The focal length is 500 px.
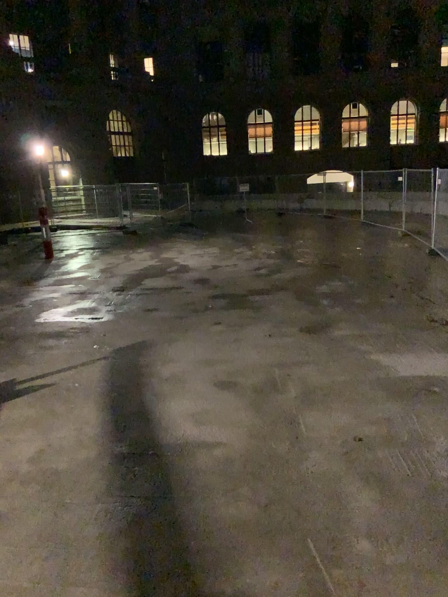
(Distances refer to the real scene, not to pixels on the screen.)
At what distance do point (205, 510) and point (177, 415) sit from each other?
4.09 ft

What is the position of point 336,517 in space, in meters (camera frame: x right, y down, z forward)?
(0.69, 1.38, 3.02)

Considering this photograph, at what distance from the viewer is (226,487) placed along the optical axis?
3332 mm

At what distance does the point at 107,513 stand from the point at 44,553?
42 centimetres

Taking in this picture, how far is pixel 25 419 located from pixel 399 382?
342cm

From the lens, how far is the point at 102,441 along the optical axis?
3959 millimetres

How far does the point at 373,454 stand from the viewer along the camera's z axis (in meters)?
3.60

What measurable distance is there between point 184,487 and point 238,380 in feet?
5.61

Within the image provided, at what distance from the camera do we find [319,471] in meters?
3.45

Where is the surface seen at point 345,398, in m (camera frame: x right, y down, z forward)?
(1.09, 0.96, 4.43)

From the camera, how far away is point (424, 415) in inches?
161

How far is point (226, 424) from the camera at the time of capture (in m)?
4.11

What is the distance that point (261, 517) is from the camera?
3049mm

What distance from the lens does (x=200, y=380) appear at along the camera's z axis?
4.98m

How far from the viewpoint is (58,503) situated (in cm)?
326

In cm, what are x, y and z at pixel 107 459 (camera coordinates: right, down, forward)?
(-87, 126, 371)
